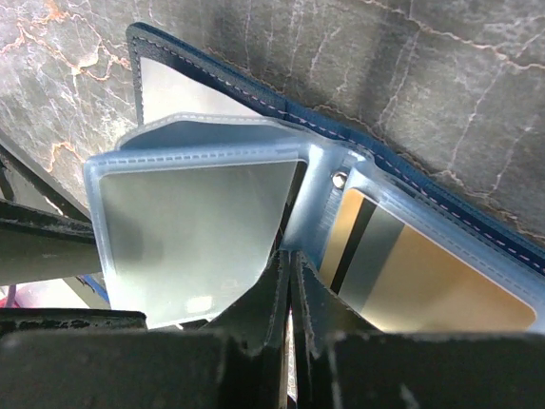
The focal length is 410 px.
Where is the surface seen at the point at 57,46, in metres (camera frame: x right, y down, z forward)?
(-0.105, -0.078, 0.207)

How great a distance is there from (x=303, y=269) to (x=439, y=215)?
0.134 ft

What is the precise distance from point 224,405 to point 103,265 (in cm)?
9.7

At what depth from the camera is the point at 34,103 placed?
0.263 m

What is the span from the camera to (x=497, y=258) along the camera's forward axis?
9.3 centimetres

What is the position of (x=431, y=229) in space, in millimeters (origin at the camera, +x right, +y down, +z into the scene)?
(39, 6, 98)

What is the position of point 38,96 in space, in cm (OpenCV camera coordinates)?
(-14.0, -6.5, 25.3)

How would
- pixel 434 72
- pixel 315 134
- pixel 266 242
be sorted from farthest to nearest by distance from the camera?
pixel 266 242, pixel 315 134, pixel 434 72

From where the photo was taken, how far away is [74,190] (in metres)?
0.290

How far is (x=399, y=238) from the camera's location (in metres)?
0.105

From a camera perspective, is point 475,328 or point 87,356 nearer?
point 87,356

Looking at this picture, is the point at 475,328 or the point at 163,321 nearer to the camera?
the point at 475,328

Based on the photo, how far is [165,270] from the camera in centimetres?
13.1

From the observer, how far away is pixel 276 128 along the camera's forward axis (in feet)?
0.377

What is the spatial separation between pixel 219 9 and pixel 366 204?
0.075 metres

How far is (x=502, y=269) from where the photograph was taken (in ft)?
0.302

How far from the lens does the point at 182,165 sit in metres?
0.107

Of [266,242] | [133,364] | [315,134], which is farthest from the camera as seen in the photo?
[266,242]

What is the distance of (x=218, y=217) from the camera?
0.407ft

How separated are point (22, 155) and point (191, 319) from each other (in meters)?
0.254

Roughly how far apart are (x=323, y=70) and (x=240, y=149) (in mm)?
31

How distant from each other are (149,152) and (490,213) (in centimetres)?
8.5

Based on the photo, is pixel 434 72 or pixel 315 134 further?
pixel 315 134
